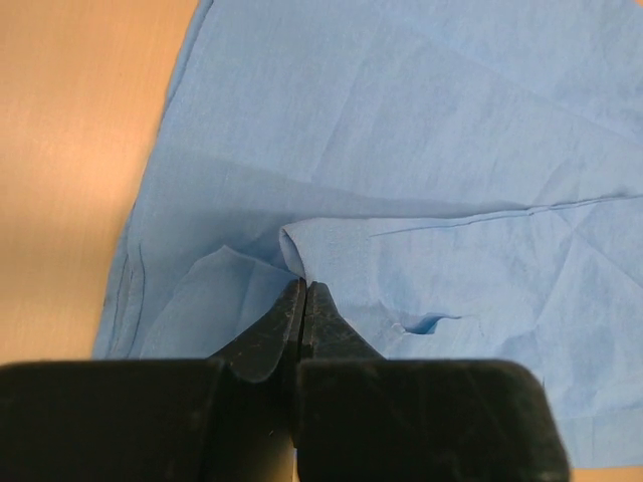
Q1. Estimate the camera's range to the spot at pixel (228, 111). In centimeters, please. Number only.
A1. 18.9

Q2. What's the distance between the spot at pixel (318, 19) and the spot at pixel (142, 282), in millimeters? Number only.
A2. 158

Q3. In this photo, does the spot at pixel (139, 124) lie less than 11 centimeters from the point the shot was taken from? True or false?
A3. false

